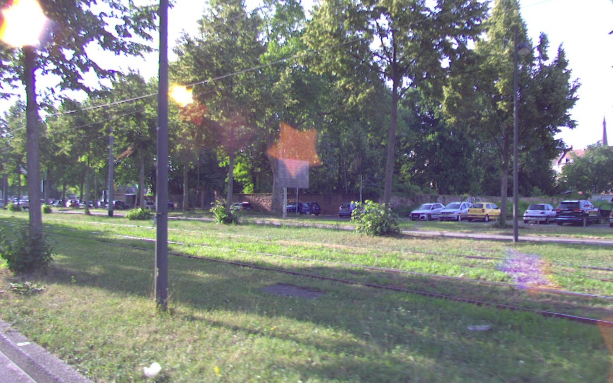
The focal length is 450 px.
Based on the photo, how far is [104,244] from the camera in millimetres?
15527

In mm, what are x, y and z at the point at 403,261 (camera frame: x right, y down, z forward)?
(2269, 1563, 10330)

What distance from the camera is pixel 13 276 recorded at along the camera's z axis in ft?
27.5

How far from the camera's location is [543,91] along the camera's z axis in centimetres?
2176

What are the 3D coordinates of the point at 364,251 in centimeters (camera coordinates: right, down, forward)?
(163, 162, 1245)

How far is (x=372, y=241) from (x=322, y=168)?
43.4 metres

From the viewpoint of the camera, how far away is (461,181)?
64.2 meters

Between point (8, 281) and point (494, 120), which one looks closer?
point (8, 281)

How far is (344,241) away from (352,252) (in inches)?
131

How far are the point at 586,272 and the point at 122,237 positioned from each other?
52.4 ft

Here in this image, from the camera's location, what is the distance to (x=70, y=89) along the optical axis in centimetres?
1134

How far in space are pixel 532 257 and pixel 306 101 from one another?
2518 cm

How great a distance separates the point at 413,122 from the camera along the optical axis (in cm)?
7073

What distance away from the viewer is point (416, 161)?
7746 cm

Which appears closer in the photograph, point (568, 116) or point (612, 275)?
point (612, 275)

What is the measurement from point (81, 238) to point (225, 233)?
17.4ft

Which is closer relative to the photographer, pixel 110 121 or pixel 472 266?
pixel 472 266

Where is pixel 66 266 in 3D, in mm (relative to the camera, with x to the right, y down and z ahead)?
(-4736, 1458, 9548)

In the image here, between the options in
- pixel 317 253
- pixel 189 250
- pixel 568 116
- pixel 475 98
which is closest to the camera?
pixel 317 253

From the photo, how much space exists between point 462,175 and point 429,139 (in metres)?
7.73

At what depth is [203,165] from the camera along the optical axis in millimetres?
78307

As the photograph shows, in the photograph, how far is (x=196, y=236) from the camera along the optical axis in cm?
1831

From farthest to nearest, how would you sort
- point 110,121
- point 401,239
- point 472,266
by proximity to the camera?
point 110,121
point 401,239
point 472,266
